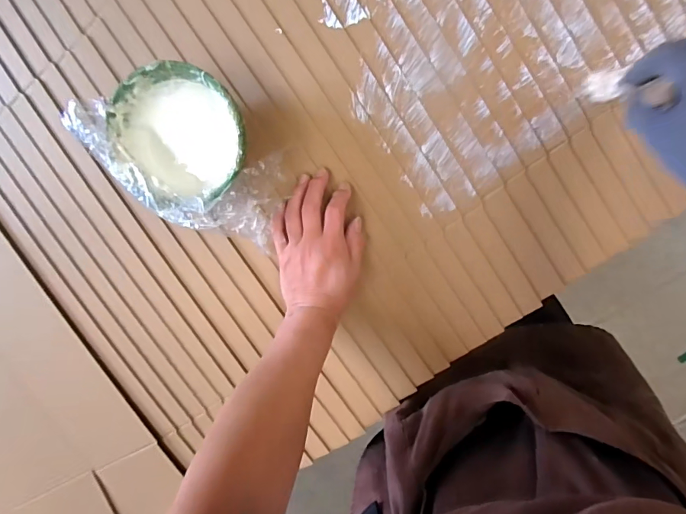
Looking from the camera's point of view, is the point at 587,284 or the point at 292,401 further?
the point at 587,284

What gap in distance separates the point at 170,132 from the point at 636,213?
49.7 centimetres

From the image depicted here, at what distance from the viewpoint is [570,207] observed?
0.45 metres

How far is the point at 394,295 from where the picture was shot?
1.612 feet

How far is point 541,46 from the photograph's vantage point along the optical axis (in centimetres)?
42.5

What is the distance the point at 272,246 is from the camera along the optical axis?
1.625 feet

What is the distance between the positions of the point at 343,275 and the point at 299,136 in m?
0.16

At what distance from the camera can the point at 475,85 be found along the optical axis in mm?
437

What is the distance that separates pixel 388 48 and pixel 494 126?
0.448 ft

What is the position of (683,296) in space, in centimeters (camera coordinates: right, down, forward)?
(96.4, 11.1, 117.0)

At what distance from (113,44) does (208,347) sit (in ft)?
1.17

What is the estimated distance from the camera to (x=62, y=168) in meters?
0.53

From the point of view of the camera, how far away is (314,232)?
1.492 feet

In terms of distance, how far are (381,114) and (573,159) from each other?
0.21 meters

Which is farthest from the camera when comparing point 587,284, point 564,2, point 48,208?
point 587,284

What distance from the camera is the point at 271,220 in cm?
48.5

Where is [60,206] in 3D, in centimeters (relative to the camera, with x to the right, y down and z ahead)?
(-33.3, -6.0, 53.6)

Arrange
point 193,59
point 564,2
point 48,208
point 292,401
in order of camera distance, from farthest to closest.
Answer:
point 48,208
point 193,59
point 564,2
point 292,401

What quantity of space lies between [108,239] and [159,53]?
0.22 metres

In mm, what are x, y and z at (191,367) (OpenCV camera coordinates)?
(-186, 137, 550)

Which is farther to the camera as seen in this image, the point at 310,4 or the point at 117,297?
the point at 117,297

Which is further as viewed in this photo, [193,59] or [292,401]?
[193,59]

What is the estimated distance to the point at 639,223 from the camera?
0.45 meters
